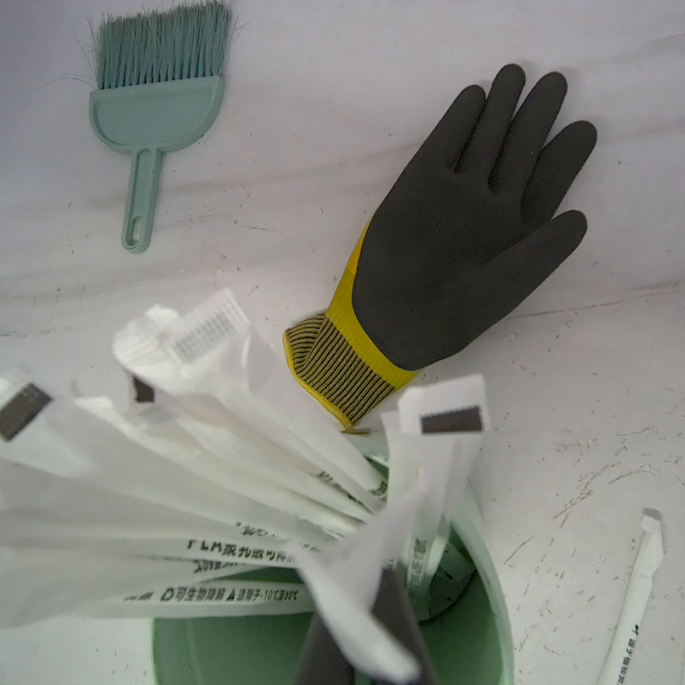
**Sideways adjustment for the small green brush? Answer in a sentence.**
Taken left-right from the claw, the small green brush is located 16.8 cm to the left.

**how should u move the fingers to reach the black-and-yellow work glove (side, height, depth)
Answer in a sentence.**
Reaching the black-and-yellow work glove means the fingers travel 6.3 cm to the right, 2.2 cm up and 20.7 cm forward.

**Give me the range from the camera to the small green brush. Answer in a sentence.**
The scene depth at the small green brush is 35.5 cm.

